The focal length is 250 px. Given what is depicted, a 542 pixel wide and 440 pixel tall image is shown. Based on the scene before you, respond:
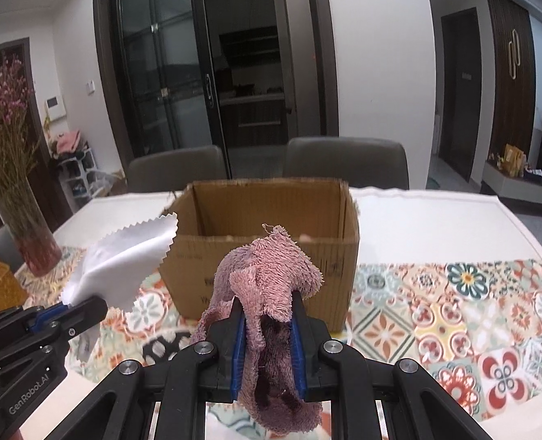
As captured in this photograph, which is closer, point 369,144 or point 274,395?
point 274,395

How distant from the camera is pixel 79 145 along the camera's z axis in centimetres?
150.4

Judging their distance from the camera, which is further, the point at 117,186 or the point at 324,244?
the point at 117,186

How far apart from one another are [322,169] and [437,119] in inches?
130.71

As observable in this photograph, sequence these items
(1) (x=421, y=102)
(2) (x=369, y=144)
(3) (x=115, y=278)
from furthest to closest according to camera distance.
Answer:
(1) (x=421, y=102) > (2) (x=369, y=144) > (3) (x=115, y=278)

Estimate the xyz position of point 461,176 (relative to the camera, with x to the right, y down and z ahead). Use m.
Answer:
(2.323, -0.563, 2.391)

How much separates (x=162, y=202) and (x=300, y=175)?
411 mm

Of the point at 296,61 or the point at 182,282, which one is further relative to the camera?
the point at 296,61

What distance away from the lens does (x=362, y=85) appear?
1.165 meters

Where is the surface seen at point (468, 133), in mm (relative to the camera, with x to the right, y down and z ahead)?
(2382, -1084, 2208)

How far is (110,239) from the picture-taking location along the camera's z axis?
0.498 feet

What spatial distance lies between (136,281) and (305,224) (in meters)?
0.270

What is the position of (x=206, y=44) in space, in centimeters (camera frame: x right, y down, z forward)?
(-38.5, -108.3, 122.3)

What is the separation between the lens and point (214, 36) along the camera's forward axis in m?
2.730

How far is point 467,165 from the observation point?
227.6 cm

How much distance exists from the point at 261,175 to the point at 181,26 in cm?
172.8

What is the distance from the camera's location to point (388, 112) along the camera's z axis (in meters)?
1.214

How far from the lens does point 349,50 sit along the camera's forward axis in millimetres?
1066

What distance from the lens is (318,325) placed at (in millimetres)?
88

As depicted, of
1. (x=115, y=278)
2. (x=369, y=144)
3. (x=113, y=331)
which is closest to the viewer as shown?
(x=115, y=278)

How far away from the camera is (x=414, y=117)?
3.900ft

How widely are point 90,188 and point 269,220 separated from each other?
1.889 metres

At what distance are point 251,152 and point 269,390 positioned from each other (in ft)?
11.366
